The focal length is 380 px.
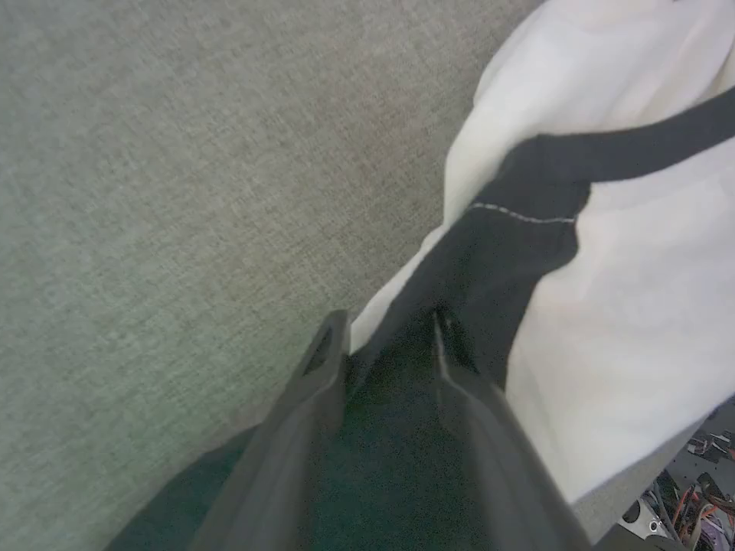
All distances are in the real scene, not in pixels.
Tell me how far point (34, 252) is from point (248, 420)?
0.076 metres

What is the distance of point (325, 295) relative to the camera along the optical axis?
0.390 ft

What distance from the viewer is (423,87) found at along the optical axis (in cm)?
12.7

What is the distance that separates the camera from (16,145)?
11.1cm

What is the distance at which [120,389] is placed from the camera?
0.110 metres

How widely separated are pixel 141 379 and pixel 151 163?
62mm

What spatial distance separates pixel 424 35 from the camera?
0.129 m

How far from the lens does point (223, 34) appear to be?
120 millimetres

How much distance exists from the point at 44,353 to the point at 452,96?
0.145m

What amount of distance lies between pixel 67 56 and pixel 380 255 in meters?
0.112

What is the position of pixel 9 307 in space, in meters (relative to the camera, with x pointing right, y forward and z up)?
(-0.098, 0.108, -0.009)

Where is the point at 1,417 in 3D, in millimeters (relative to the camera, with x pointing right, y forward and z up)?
(-98, 106, -38)

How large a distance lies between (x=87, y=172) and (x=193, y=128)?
0.032 metres

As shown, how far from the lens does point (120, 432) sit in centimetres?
10.9

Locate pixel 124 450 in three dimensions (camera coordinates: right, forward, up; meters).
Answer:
(-0.067, 0.109, -0.049)

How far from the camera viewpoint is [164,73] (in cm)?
11.7

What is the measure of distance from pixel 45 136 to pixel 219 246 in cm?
5.9

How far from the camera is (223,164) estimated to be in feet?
0.383
